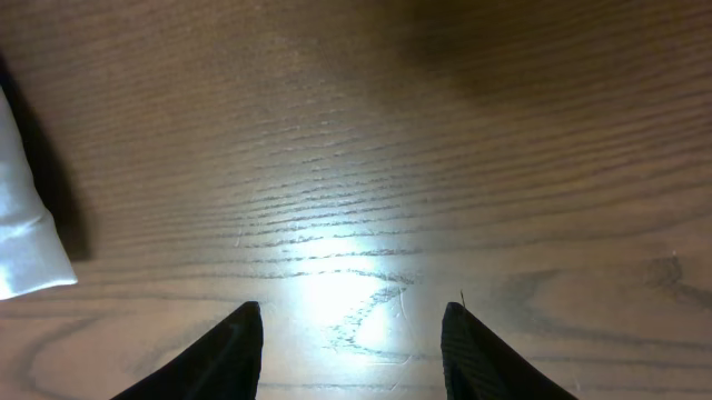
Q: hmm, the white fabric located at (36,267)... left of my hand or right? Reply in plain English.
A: To reach the white fabric located at (36,267), the hand has to go left.
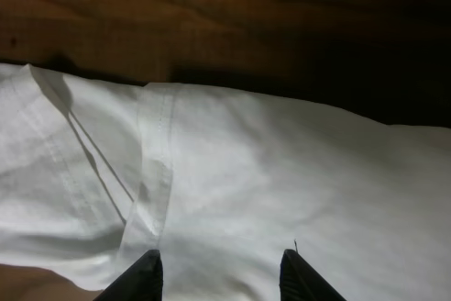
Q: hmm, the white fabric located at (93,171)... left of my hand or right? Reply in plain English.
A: To reach the white fabric located at (93,171), the hand has to go left.
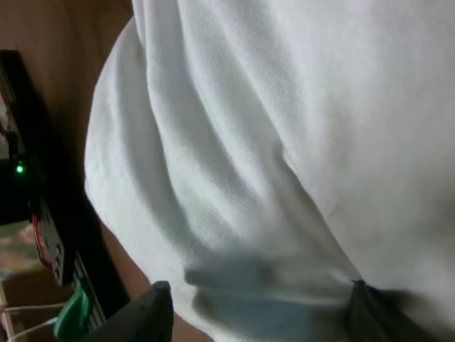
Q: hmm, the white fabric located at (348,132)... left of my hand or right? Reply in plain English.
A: To reach the white fabric located at (348,132), the hand has to go right.
